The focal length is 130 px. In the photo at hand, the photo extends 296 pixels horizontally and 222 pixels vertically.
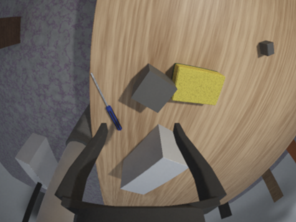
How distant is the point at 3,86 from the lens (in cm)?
89.2

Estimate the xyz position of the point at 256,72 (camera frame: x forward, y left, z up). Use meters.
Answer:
(0.239, -0.271, 0.092)

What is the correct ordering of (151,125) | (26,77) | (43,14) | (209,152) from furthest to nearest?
(26,77) → (43,14) → (209,152) → (151,125)

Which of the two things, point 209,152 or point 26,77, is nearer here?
point 209,152

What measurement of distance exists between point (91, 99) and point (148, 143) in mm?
163

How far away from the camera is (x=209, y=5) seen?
16.8 cm

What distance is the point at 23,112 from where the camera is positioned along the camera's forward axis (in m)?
1.114

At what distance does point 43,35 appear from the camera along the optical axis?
718 mm

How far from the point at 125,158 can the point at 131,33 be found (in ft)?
1.092

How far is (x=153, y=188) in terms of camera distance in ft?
0.982

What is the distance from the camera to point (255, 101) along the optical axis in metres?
0.284

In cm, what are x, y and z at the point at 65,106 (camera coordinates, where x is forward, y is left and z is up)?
(109.8, 79.5, 4.2)

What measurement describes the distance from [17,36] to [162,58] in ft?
4.597

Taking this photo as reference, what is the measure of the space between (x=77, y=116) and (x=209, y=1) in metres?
1.317

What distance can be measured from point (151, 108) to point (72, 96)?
1084mm

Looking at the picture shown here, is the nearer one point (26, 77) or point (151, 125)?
point (151, 125)

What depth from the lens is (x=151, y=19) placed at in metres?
0.186

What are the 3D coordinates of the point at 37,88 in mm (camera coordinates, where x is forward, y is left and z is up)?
(972, 1111, 217)

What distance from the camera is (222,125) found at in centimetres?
32.3

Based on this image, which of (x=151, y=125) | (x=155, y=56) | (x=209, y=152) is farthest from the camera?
(x=209, y=152)

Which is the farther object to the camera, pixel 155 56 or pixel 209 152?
pixel 209 152

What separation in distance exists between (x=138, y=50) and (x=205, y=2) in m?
0.160

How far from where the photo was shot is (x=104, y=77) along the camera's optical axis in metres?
0.241
